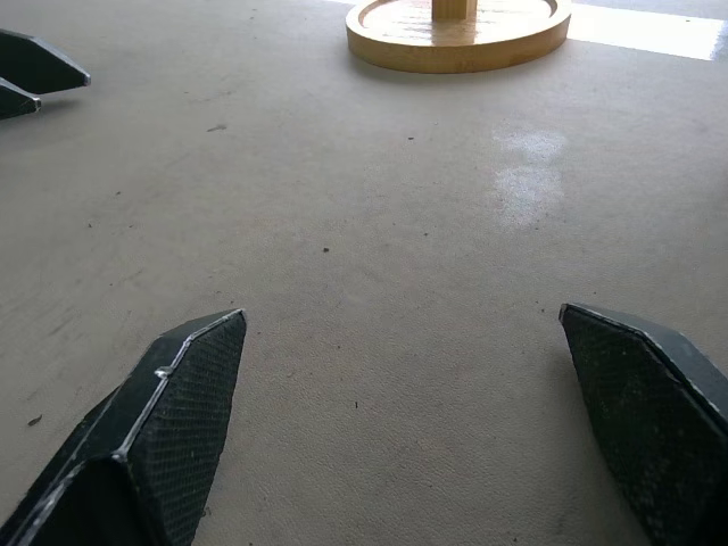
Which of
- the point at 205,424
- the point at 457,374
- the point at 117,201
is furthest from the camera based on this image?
the point at 117,201

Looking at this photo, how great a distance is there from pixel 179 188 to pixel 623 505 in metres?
0.166

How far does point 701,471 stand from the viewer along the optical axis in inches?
2.41

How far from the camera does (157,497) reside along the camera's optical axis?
6.2cm

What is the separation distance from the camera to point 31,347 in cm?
12.3

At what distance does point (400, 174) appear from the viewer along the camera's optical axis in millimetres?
162

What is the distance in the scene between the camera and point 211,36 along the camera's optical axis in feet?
1.005

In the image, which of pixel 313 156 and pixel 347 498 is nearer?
pixel 347 498

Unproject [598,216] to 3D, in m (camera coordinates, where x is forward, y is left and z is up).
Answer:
(0.134, -0.072, 0.017)

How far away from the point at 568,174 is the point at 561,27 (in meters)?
0.115

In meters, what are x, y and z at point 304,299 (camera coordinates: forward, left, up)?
(0.125, 0.015, -0.008)

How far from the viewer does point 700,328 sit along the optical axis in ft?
0.338

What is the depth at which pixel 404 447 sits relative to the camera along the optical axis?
0.301ft

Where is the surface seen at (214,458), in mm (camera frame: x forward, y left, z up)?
(83, 27, -35)

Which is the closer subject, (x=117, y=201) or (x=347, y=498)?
(x=347, y=498)

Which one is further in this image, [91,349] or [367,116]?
[367,116]

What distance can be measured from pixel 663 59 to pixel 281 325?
0.212 metres

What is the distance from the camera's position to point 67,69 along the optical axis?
0.749 feet

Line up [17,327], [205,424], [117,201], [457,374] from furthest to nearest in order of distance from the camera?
[117,201]
[17,327]
[457,374]
[205,424]

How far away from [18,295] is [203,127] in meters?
0.105

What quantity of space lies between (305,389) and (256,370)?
14 mm

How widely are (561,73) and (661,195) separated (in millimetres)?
95

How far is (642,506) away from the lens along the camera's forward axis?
0.071 metres
